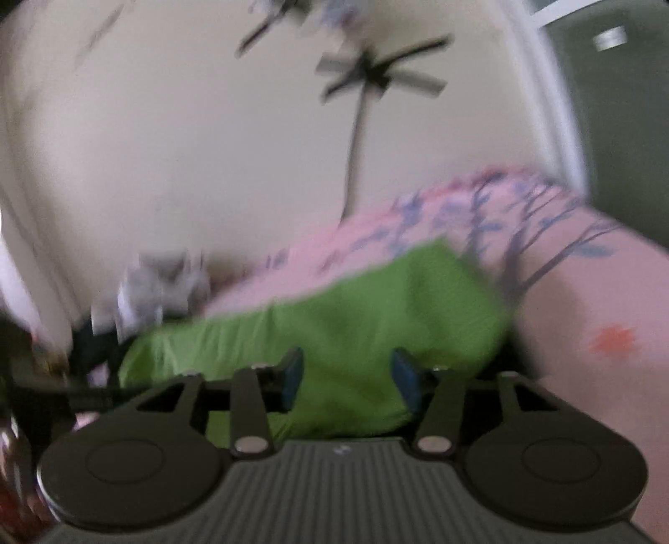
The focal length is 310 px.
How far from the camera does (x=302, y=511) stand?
39 millimetres

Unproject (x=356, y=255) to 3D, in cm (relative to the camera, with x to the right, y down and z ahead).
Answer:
(1.8, -3.6, 45.1)

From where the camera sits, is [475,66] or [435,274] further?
[475,66]

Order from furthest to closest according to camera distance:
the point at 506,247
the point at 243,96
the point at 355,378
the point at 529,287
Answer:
1. the point at 243,96
2. the point at 506,247
3. the point at 529,287
4. the point at 355,378

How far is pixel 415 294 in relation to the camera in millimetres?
187

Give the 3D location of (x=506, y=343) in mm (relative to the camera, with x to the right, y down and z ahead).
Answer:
(105, 41, 178)

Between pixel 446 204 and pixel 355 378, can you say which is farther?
pixel 446 204

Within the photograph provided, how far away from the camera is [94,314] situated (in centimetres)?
50.9

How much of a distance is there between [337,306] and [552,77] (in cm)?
44.9

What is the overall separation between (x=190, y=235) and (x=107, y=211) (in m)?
0.275

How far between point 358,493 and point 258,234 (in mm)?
587

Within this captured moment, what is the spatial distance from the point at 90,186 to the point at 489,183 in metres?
0.899

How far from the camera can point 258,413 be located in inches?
2.67

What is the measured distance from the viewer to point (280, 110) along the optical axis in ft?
1.568

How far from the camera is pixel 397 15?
0.375 metres

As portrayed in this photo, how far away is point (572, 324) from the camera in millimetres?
161

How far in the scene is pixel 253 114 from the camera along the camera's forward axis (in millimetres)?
485

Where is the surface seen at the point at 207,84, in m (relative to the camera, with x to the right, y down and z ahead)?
(-0.257, -0.369, 0.461)

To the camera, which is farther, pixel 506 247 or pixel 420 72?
pixel 420 72

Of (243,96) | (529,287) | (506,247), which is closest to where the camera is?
(529,287)

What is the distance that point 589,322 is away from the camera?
15.2cm

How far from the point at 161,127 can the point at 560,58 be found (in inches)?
28.35

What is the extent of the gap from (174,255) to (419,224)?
19.22 inches
